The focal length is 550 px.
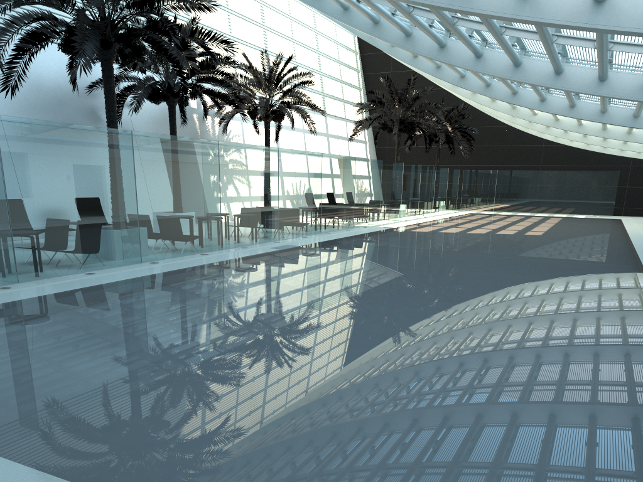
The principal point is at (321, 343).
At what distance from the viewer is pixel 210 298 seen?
854 cm

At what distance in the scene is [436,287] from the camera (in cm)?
976

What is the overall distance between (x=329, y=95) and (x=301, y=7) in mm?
4937

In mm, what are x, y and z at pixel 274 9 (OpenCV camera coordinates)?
(-2457, -17503, 28752)

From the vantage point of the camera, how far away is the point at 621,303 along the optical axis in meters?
8.73

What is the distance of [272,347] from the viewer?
6.09m

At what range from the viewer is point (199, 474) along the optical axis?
3.44 meters

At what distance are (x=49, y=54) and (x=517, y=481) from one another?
18972 millimetres

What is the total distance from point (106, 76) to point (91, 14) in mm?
1137

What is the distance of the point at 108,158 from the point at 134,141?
2.57 feet

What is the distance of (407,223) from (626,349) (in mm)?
19784

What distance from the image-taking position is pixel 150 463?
3.56 metres

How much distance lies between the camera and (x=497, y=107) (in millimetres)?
24304

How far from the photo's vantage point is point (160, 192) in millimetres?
11852

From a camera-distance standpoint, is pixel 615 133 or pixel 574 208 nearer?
pixel 615 133

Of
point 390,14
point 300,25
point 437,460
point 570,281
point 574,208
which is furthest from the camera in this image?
point 574,208

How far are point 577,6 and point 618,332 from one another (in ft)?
14.0

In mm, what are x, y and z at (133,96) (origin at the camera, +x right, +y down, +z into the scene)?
(-5513, -7211, 16049)

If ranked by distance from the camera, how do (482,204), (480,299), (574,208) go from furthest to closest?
(482,204), (574,208), (480,299)

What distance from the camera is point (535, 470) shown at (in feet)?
11.7

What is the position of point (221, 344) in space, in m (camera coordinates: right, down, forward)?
(-1.12, 0.02, 6.15)

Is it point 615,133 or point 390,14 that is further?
point 615,133
